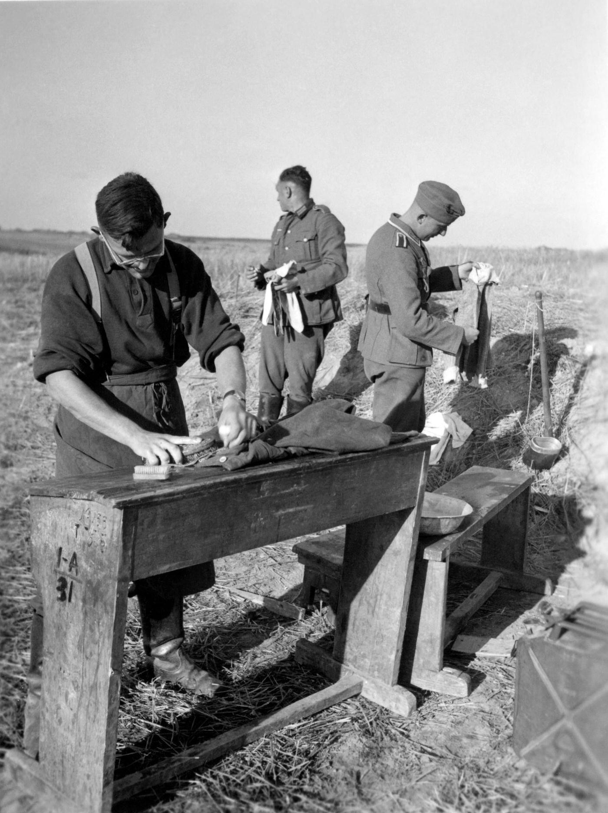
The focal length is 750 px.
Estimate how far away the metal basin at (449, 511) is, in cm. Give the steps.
Endpoints: (421, 513), (472, 512)
Physical size ≈ 23.5 cm
Size in pixels = √((472 − 421)² + (513 − 512)²) = 51 px
Depth = focal length × physical size / size in pixels = 750 × 23.5 / 51 = 345.6 cm
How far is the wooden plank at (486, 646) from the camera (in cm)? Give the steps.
Endpoints: (452, 644), (515, 649)
Physical size ≈ 31.1 cm
Size in pixels = √((515 − 452)² + (649 − 644)²) = 63 px
Depth = focal length × physical size / size in pixels = 750 × 31.1 / 63 = 370.2 cm
